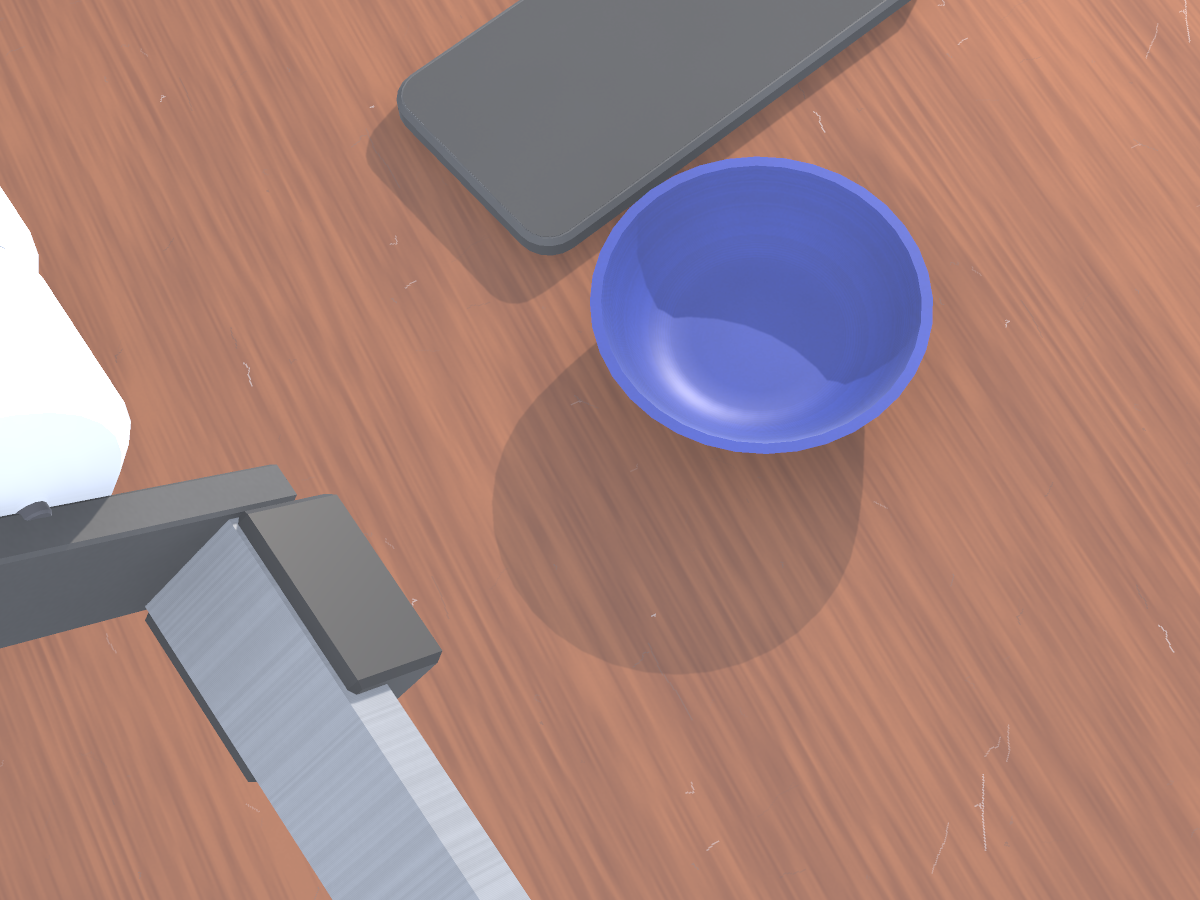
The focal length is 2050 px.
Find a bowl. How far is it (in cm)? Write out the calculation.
Pixel: (761, 305)
Edges: (590, 305), (932, 305)
Size in pixels = 932 - 590 = 342 px
True size: about 9.1 cm
Distance from the camera = focal length * true size / size in pixels = 2050 * 9.1 / 342 = 54.5 cm
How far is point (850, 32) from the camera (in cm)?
60.1
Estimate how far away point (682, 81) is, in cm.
59.4
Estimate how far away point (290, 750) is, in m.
0.26
